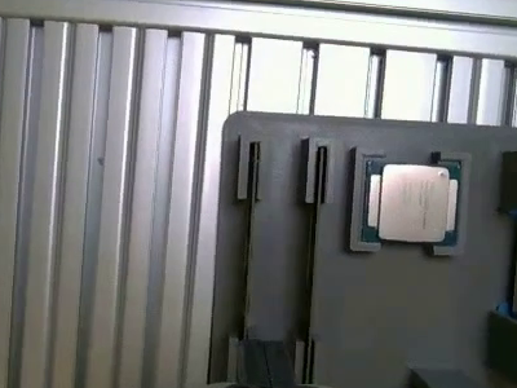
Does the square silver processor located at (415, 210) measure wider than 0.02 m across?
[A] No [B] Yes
[B]
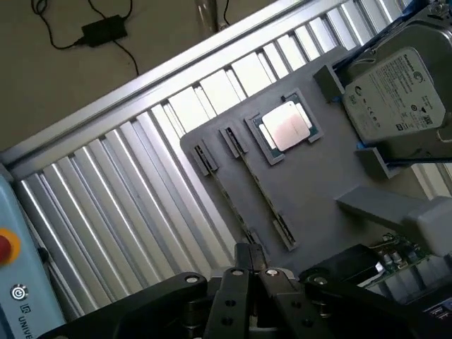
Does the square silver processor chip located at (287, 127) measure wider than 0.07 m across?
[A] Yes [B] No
[B]
